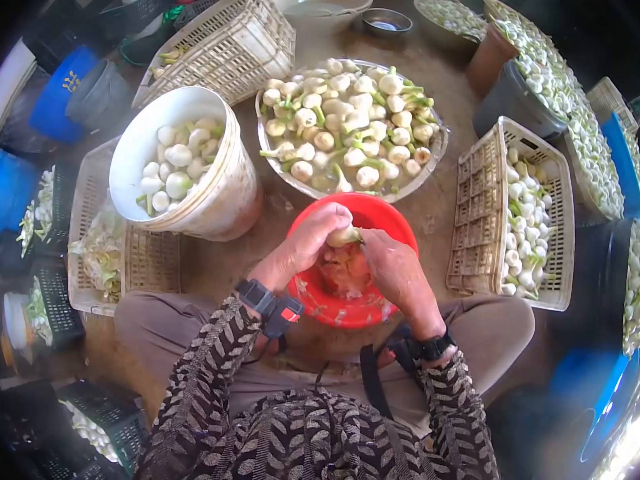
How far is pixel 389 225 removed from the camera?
51.9 cm

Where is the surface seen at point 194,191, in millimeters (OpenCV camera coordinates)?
(-216, -84, 376)

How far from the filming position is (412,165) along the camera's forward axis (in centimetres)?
59.5

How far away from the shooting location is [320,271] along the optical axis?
70.5 centimetres

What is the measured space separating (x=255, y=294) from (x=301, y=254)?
0.085 metres

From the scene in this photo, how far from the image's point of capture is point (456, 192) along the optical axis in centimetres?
77.4

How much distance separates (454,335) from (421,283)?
180 mm

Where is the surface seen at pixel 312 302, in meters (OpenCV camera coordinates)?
(-0.017, 0.137, 0.530)

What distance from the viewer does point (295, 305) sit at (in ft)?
1.098

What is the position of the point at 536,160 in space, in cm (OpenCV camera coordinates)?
(76.5, -29.6, 58.0)

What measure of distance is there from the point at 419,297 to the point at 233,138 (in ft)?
1.357

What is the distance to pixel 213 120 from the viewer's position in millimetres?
524

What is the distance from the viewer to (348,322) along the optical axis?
1.583 feet

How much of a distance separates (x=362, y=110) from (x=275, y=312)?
49.3 cm

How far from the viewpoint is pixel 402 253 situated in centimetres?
31.7

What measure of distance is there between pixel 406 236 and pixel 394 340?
0.842 ft

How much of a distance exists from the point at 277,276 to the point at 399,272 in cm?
17.0

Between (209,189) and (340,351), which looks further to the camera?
(340,351)

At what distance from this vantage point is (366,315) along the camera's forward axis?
499 mm
